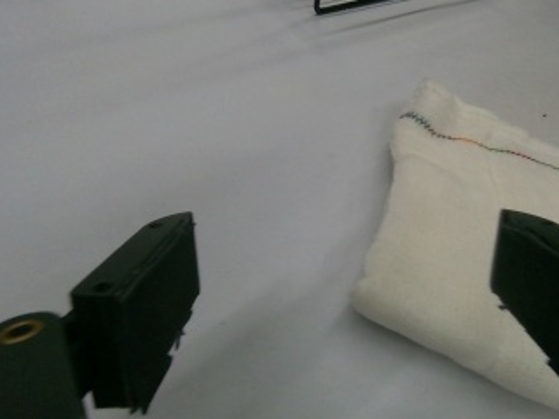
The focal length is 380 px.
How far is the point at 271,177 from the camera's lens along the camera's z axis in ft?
0.58

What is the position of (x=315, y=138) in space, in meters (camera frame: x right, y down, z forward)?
(0.019, -0.036, 0.194)

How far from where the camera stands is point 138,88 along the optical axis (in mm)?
207

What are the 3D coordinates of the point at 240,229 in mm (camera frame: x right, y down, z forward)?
(-16, 8, 157)

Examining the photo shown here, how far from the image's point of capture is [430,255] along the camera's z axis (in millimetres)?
132

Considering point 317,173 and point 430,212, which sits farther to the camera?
point 317,173

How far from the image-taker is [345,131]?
0.656 feet

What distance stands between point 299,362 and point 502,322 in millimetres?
68

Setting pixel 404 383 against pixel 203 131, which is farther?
pixel 203 131

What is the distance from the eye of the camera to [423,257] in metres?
0.13

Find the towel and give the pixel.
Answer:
(493, 227)

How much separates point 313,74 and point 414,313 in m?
0.16

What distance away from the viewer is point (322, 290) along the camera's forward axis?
0.467 feet

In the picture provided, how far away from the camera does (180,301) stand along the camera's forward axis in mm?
86

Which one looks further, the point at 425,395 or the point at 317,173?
the point at 317,173

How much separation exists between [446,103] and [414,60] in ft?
0.26

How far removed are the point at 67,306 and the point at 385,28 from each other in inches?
10.50

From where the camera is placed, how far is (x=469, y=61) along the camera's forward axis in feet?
0.85
